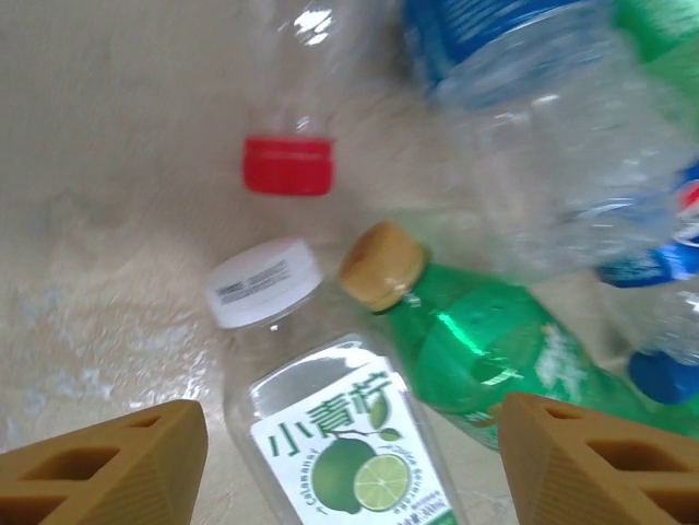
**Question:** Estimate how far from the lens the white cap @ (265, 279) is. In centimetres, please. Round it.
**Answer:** 14 centimetres

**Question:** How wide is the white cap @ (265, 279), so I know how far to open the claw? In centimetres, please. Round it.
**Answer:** 2 centimetres

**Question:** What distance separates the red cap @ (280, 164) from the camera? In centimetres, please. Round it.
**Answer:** 14 centimetres

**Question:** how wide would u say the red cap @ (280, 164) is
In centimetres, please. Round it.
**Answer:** 2 centimetres

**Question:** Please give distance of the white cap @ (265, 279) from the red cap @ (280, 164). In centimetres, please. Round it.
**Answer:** 4 centimetres

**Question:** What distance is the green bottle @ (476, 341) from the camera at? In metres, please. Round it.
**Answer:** 0.15 metres

